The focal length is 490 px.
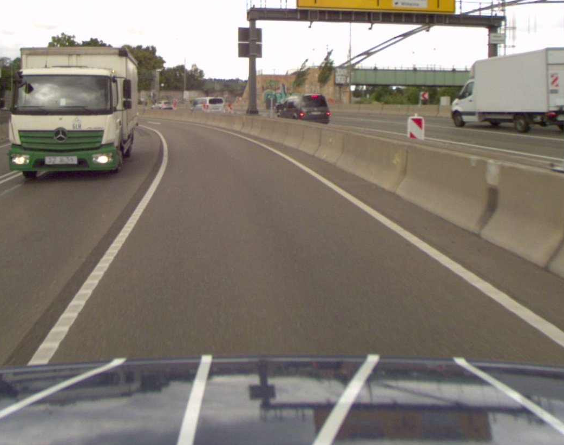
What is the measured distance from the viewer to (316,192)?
8.87 m

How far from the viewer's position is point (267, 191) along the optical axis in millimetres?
8995

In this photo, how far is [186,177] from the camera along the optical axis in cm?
1119

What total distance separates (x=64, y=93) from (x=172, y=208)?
5173 millimetres

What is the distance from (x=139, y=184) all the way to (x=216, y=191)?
2146 mm

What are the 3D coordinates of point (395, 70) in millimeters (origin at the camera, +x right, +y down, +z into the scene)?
(15141, -20727, 67340)

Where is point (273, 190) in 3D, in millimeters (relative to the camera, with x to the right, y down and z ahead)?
(-214, -613, 9187)

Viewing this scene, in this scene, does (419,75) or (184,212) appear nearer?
(184,212)

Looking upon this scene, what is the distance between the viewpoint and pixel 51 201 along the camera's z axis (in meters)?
8.71

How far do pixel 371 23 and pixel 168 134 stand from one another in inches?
510

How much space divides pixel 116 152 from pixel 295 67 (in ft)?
184

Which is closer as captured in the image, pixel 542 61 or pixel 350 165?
pixel 350 165

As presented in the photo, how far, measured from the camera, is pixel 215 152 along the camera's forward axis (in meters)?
15.9

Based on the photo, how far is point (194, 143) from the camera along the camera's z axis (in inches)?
788

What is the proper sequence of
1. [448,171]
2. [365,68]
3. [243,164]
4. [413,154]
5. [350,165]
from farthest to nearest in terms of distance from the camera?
[365,68] → [243,164] → [350,165] → [413,154] → [448,171]

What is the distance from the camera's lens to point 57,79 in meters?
9.54

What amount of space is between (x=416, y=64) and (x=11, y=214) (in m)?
68.0

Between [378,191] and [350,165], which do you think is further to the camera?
[350,165]

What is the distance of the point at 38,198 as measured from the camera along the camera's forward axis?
8922 mm

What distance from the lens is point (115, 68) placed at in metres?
11.1

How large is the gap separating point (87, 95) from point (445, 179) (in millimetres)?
8298

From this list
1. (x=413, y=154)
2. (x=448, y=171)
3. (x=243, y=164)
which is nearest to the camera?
(x=448, y=171)

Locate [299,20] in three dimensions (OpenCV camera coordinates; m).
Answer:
(0.92, -10.67, 25.11)
